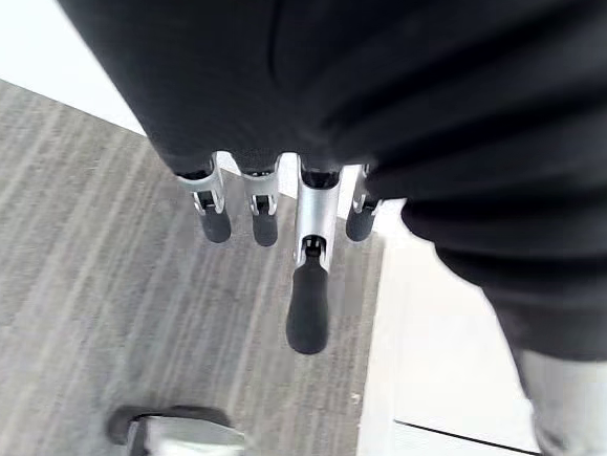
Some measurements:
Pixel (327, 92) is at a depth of 59 millimetres.
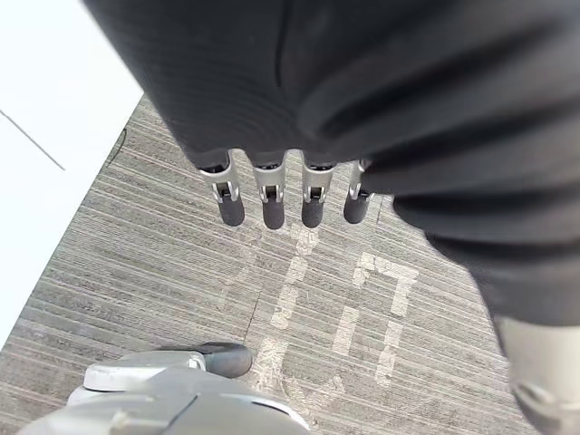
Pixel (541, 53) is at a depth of 42 millimetres.
